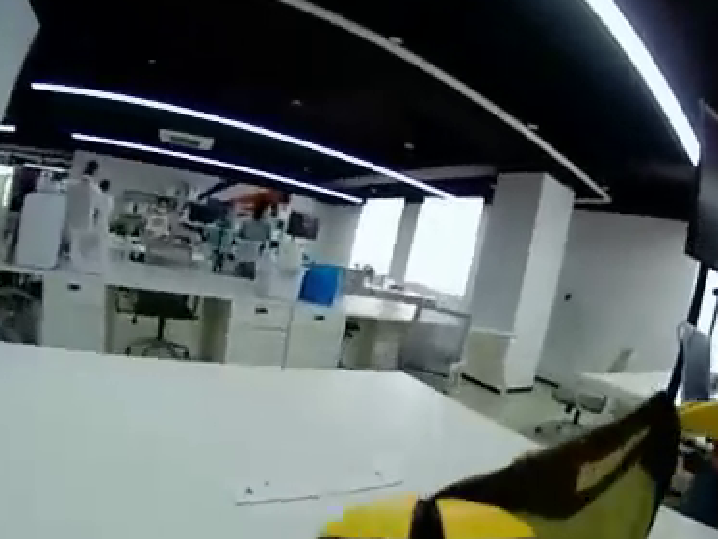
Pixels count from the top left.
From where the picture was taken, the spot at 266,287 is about 267 centimetres away.
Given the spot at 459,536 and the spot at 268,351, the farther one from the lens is the spot at 268,351.
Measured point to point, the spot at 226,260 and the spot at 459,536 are 631 centimetres apart.
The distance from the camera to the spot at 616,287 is 453 centimetres.
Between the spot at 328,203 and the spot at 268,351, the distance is 452 centimetres.
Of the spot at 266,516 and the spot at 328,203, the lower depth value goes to the spot at 266,516.
